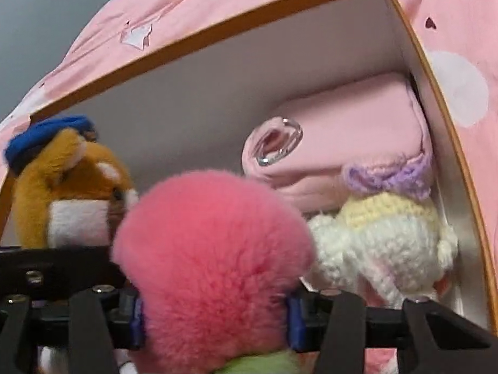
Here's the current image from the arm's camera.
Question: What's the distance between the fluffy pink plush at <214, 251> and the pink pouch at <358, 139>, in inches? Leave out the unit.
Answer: 5.9

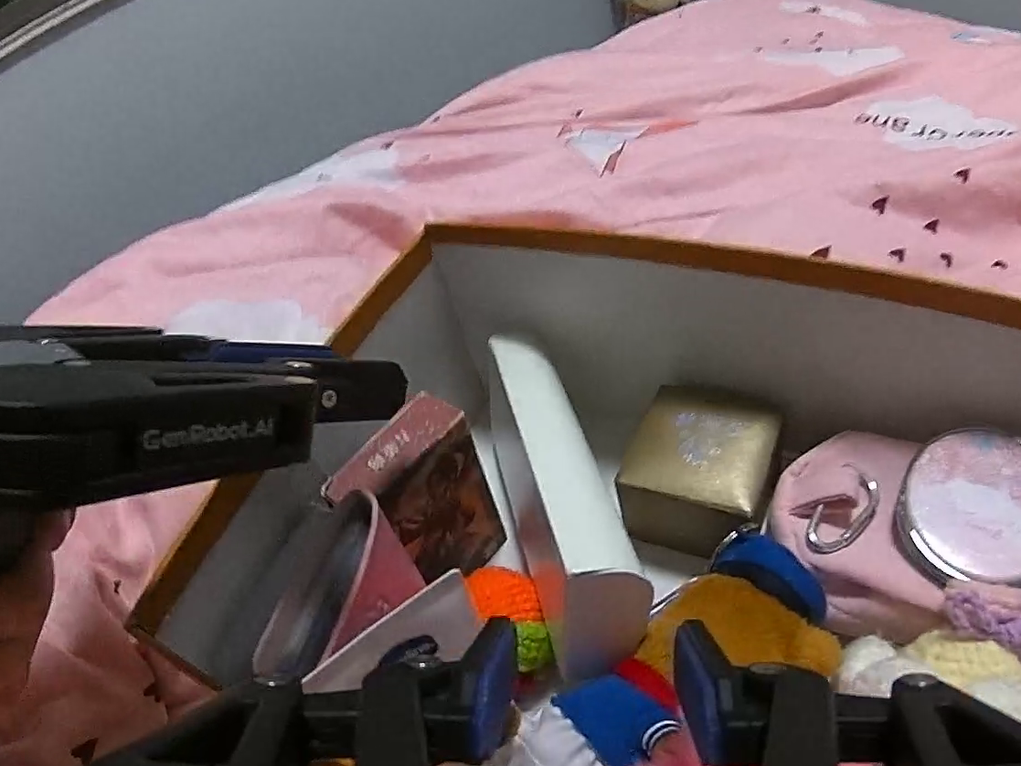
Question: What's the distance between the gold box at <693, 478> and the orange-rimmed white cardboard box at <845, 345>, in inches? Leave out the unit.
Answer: 3.2

